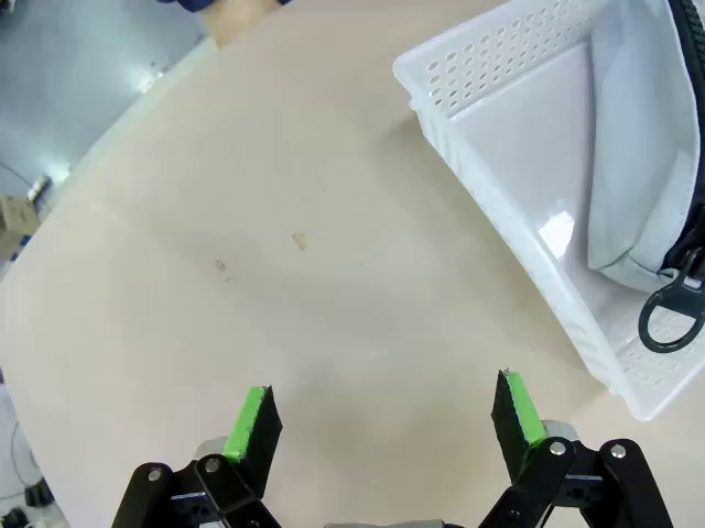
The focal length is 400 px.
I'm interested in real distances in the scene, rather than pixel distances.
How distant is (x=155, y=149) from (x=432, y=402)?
286mm

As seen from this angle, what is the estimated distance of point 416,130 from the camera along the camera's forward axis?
0.255 m

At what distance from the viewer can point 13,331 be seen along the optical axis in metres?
0.310

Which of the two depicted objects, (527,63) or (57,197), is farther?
(57,197)

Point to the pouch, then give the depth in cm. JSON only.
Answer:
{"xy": [633, 165], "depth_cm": 22.1}

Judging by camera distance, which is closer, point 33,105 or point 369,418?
point 369,418

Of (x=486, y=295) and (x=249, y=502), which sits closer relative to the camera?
(x=249, y=502)

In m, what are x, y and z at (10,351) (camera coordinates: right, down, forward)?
(-0.367, 0.088, 0.308)

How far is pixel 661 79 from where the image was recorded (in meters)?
0.205

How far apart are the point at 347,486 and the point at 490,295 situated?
153 millimetres

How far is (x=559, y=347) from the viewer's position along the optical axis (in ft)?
0.725

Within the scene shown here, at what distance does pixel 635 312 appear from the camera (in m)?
0.211

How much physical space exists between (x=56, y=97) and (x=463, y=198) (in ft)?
4.911

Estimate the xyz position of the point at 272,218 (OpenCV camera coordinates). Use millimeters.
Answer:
(-54, -35, 265)

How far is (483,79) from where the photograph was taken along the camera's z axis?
227 mm

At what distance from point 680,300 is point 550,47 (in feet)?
0.631

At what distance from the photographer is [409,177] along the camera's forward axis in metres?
0.251

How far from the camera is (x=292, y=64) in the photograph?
27.9 centimetres

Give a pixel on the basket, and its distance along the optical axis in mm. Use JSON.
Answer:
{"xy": [486, 54], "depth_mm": 203}
